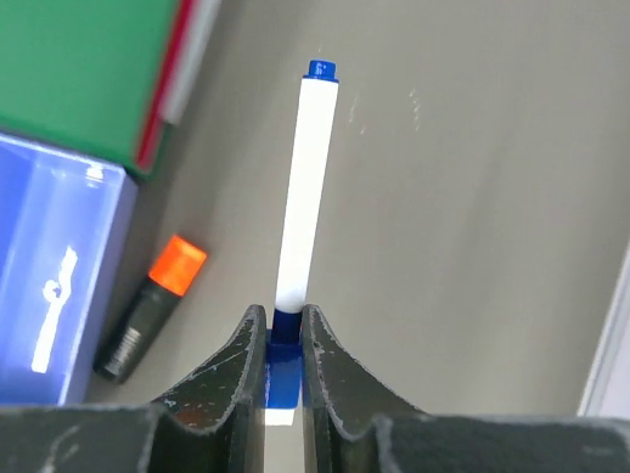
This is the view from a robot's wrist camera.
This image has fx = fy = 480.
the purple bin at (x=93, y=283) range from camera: 263 millimetres
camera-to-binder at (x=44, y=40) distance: 239 millimetres
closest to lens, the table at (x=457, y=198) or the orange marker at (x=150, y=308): the orange marker
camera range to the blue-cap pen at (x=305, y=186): 128 millimetres
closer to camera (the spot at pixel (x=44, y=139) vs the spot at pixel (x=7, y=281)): the spot at pixel (x=44, y=139)
